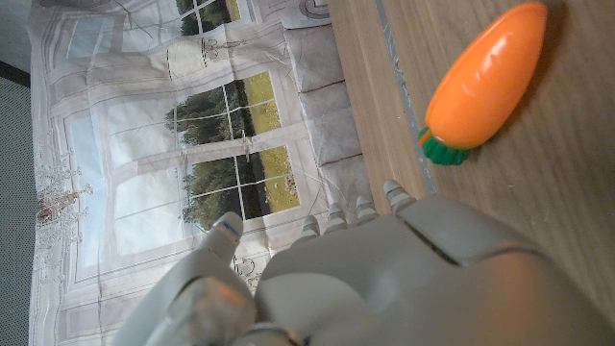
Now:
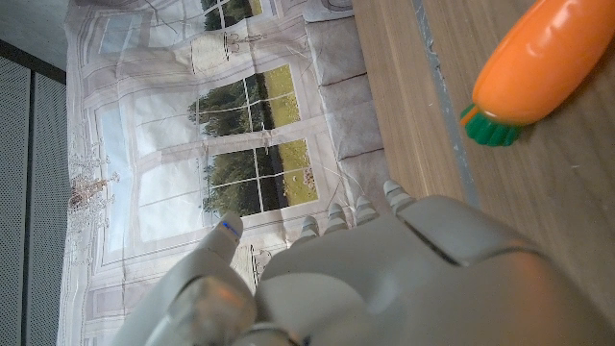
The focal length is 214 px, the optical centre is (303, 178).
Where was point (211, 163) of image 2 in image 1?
[191, 173]
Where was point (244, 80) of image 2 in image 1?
[223, 86]
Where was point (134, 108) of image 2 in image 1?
[107, 116]
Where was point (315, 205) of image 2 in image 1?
[297, 211]
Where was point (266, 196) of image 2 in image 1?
[248, 204]
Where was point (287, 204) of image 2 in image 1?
[269, 211]
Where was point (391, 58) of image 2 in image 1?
[365, 69]
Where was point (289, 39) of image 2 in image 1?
[268, 46]
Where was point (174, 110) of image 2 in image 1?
[150, 118]
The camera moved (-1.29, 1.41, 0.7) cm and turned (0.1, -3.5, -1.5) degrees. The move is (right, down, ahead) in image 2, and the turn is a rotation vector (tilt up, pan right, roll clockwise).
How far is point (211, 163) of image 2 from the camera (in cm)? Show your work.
In image 1: (191, 173)
Lens distortion: small
With the camera's turn undone = (191, 173) rotated by (-0.1, 3.5, 1.5) degrees = (207, 171)
Disparity in y = 171 - 163 = 8 px, too small to triangulate
Depth by eye ≈ 49.7 cm
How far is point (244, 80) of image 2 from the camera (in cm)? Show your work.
In image 1: (223, 86)
Lens distortion: small, but non-square pixels can throw off triangulation
Depth by eye ≈ 57.0 cm
